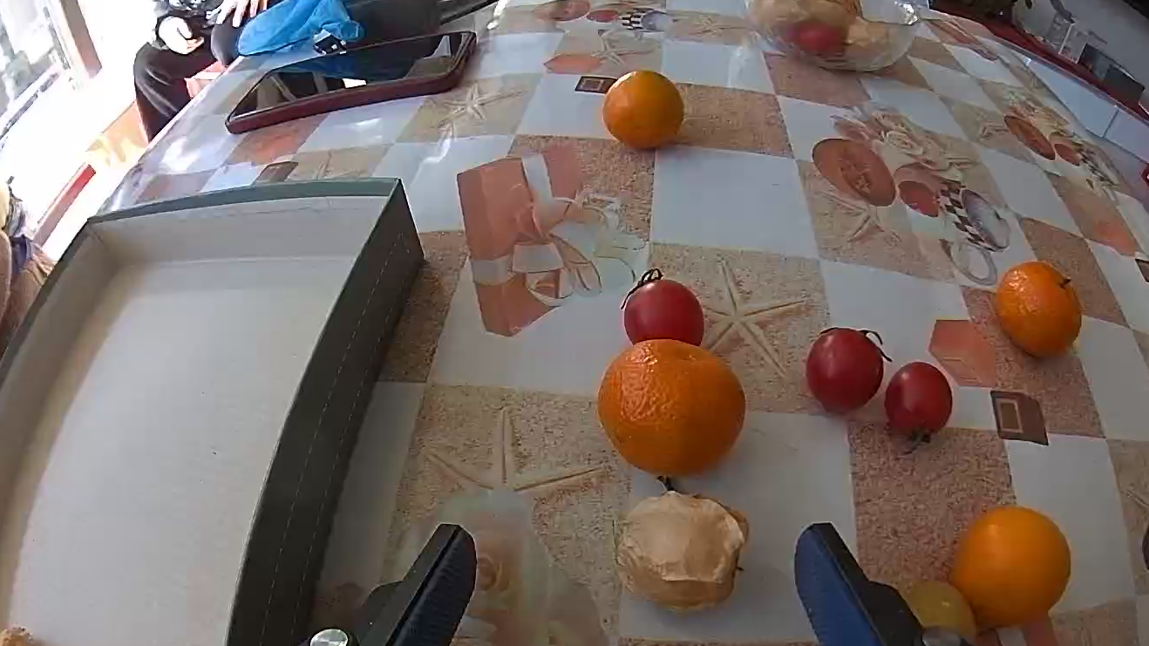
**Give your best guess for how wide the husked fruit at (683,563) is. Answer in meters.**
0.027m.

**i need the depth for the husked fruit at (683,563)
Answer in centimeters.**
10.8cm.

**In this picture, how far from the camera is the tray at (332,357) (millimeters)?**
124mm.

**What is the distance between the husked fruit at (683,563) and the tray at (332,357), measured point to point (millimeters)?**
101mm.

